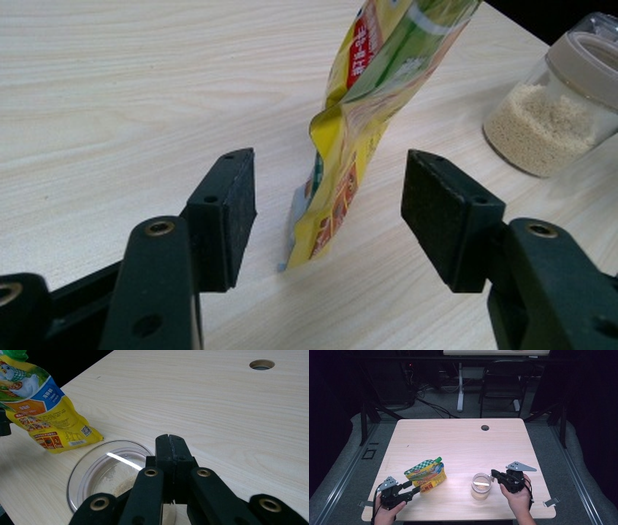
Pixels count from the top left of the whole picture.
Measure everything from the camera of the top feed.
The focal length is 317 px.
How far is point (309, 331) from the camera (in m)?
0.15
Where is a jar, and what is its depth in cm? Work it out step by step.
Location: (554, 110)
Opposite edges: (535, 68), (610, 136)
Size in the image = √((610 - 535)² + (136 - 68)²) = 101 px
Actual size ≈ 7.5 cm
Depth = focal length · actual size / size in the image = 317 · 7.5 / 101 = 23.5 cm
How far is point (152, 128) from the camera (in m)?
0.20
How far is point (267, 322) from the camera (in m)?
0.14
